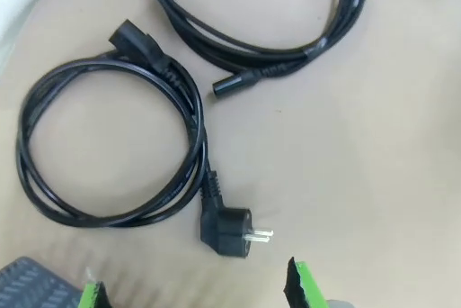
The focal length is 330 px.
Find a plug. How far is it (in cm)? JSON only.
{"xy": [226, 231], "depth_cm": 23.4}
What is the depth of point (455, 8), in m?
0.204
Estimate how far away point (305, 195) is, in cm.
25.4
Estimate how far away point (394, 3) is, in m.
0.210
